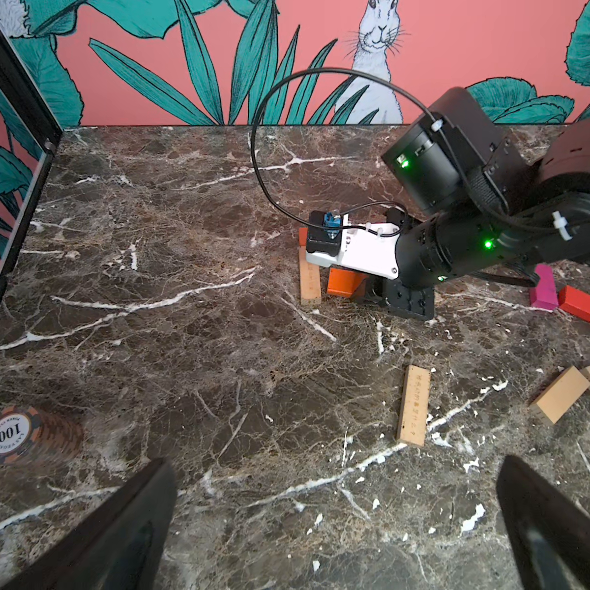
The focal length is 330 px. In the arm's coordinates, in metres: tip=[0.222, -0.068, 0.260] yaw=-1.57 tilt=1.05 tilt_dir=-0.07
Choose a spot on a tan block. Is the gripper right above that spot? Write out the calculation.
Tan block: at (572, 384)
Spot straight below the gripper: (298, 504)
Gap right in the picture ≈ 0.304 m
Gap up in the picture ≈ 0.108 m
Picture right, in the arm's axes = (cos(yaw), sin(yaw)) = (cos(-1.57), sin(-1.57)) = (0.001, -1.000)
Picture up, in the arm's axes = (-sin(yaw), cos(yaw)) = (1.000, 0.001)
Move = gap right * picture right + gap up * picture up = 0.304 * (0.001, -1.000) + 0.108 * (1.000, 0.001) = (0.108, -0.304) m
Target = tip + move = (0.222, -0.068) + (0.108, -0.304) = (0.330, -0.372) m
Distance to move = sqrt(0.108^2 + (-0.304)^2) = 0.323 m
Lined up (within 0.02 m)? 0.323 >= 0.02, so no
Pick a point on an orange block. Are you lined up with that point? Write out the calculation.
Orange block: at (345, 279)
Spot straight below the gripper: (298, 504)
Gap right in the picture ≈ 0.046 m
Gap up in the picture ≈ 0.225 m
Picture right, in the arm's axes = (cos(yaw), sin(yaw)) = (cos(-1.57), sin(-1.57)) = (0.001, -1.000)
Picture up, in the arm's axes = (-sin(yaw), cos(yaw)) = (1.000, 0.001)
Move = gap right * picture right + gap up * picture up = 0.046 * (0.001, -1.000) + 0.225 * (1.000, 0.001) = (0.225, -0.046) m
Target = tip + move = (0.222, -0.068) + (0.225, -0.046) = (0.447, -0.114) m
Distance to move = sqrt(0.225^2 + (-0.046)^2) = 0.230 m
Lined up (within 0.02 m)? 0.230 >= 0.02, so no
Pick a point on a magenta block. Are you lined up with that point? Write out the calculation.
Magenta block: at (542, 293)
Spot straight below the gripper: (298, 504)
Gap right in the picture ≈ 0.309 m
Gap up in the picture ≈ 0.222 m
Picture right, in the arm's axes = (cos(yaw), sin(yaw)) = (cos(-1.57), sin(-1.57)) = (0.001, -1.000)
Picture up, in the arm's axes = (-sin(yaw), cos(yaw)) = (1.000, 0.001)
Move = gap right * picture right + gap up * picture up = 0.309 * (0.001, -1.000) + 0.222 * (1.000, 0.001) = (0.222, -0.309) m
Target = tip + move = (0.222, -0.068) + (0.222, -0.309) = (0.444, -0.377) m
Distance to move = sqrt(0.222^2 + (-0.309)^2) = 0.380 m
Lined up (within 0.02 m)? 0.380 >= 0.02, so no
